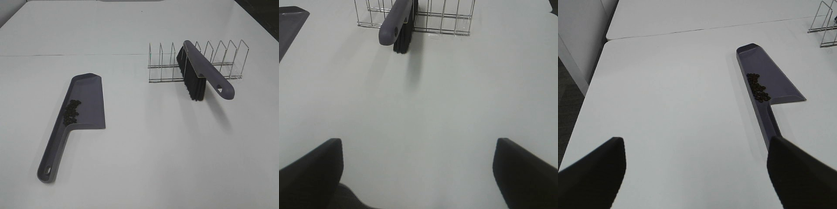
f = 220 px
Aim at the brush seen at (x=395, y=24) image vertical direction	up
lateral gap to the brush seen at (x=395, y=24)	34 millimeters left
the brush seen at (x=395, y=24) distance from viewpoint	376 millimeters
